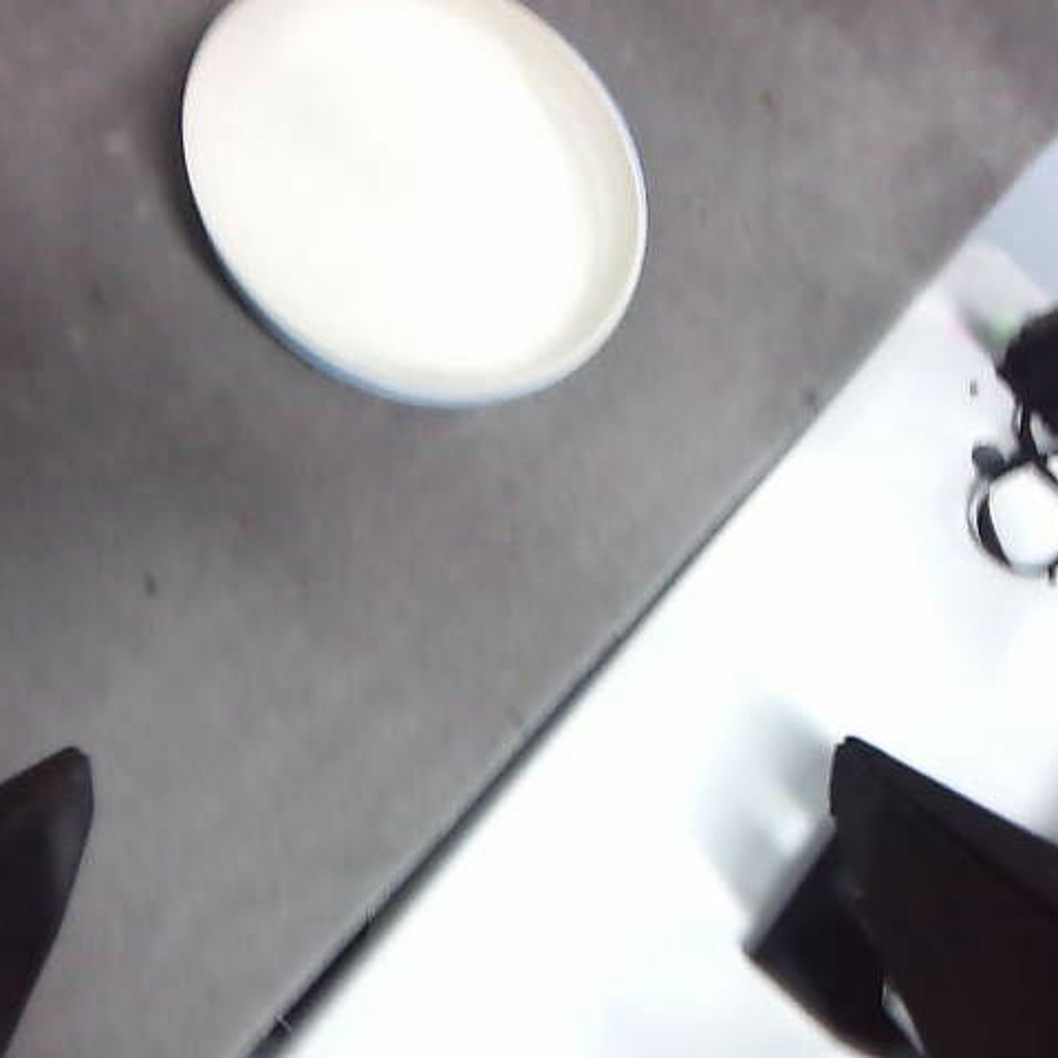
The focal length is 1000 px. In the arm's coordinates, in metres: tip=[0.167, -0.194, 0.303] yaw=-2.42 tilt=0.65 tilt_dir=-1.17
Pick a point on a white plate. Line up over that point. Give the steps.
White plate: pixel (415, 192)
Where the gripper would land: (301, 788)
Gap right in the image ≈ 0.040 m
Gap up in the image ≈ 0.256 m
Image right, in the arm's axes = (cos(yaw), sin(yaw)) = (cos(-2.42), sin(-2.42)) = (-0.751, -0.661)
Image up, in the arm's axes = (-sin(yaw), cos(yaw)) = (0.661, -0.751)
Move = gap right × image right + gap up × image up = 0.040 × (-0.751, -0.661) + 0.256 × (0.661, -0.751) = (0.139, -0.219) m
New position = tip + move = (0.167, -0.194) + (0.139, -0.219) = (0.306, -0.413) m
Length of the move = √(0.139² + (-0.219)²) = 0.259 m
Lined up before the move (within 0.02 m)? 0.259 ≥ 0.02, so no
